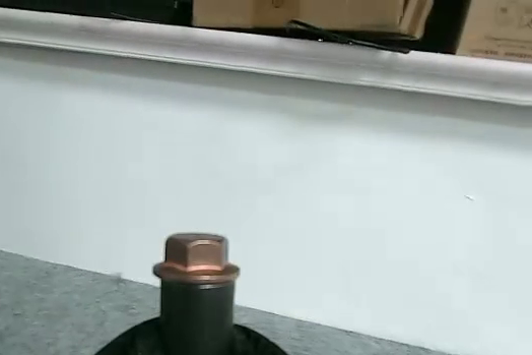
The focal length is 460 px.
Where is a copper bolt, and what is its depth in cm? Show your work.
Location: (195, 256)
Endpoints: (196, 233), (196, 282)
Apparent span = 282 - 233 = 49 px
Actual span ~ 1.1 cm
Distance from the camera = focal length * actual span / apparent span = 460 * 1.1 / 49 = 10.3 cm
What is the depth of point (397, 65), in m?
0.368
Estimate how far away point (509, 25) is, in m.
0.389
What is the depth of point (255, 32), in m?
0.397
